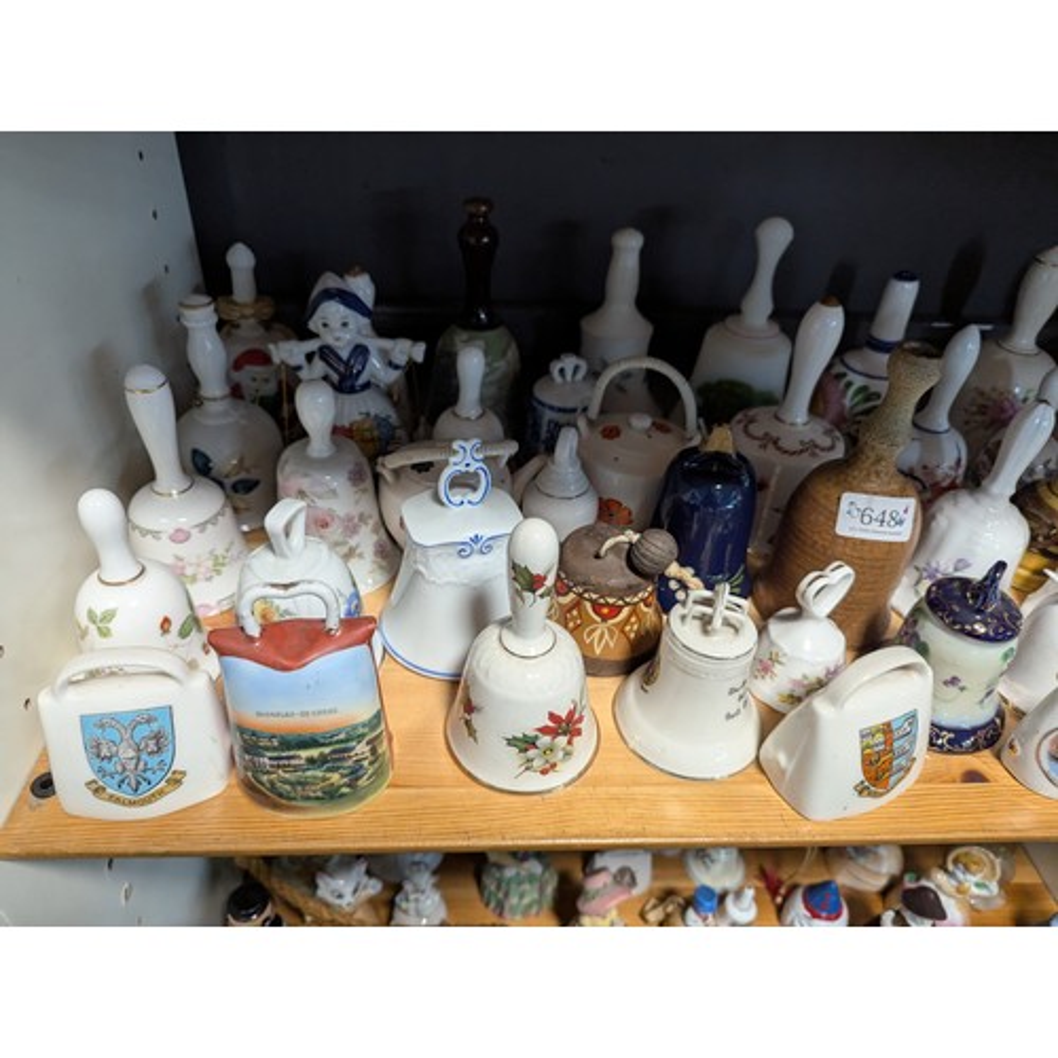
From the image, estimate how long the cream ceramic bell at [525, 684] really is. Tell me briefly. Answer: Approximately 13.1cm.
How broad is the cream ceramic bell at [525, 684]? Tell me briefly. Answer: 6.1cm wide.
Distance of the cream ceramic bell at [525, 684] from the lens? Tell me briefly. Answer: Roughly 64.5cm from the viewpoint.
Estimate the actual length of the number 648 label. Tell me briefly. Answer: 3.8cm or so.
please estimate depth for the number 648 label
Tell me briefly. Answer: 68.7cm, roughly.
